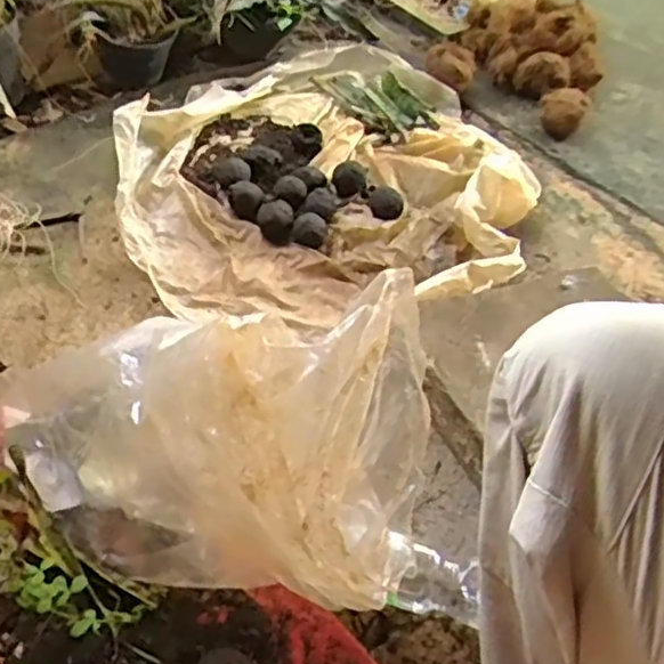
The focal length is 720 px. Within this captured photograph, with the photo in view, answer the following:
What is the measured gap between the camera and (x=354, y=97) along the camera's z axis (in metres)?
1.289

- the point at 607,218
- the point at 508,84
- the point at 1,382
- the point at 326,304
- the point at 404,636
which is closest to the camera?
the point at 404,636

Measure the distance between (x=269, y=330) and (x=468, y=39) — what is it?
109.6 centimetres

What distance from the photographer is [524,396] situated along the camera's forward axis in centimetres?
38.2

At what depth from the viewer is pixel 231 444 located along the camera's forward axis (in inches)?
21.51

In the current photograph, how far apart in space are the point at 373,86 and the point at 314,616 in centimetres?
95.9

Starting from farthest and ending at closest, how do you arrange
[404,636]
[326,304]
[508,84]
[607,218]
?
[508,84], [607,218], [326,304], [404,636]

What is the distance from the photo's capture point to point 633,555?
0.349 metres

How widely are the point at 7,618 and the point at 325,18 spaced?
1.167 m

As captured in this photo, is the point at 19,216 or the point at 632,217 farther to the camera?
the point at 632,217

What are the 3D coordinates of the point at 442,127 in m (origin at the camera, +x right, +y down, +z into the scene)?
(0.195, -0.364, 1.282)

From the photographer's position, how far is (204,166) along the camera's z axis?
1.113m

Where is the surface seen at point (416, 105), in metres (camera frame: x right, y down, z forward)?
(0.153, -0.409, 1.300)

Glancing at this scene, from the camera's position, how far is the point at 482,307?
0.895 m

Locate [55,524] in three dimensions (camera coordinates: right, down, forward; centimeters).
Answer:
(-27.3, 19.0, 71.1)

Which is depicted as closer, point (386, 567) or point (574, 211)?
point (386, 567)

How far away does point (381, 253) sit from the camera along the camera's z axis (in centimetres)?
102.7

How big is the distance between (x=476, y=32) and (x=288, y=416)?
114.1 cm

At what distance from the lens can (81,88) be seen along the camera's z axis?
1.228 metres

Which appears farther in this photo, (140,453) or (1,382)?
(1,382)

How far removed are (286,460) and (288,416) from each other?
0.103 ft

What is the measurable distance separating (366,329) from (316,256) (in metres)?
0.469

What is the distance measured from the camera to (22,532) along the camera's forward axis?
718 millimetres
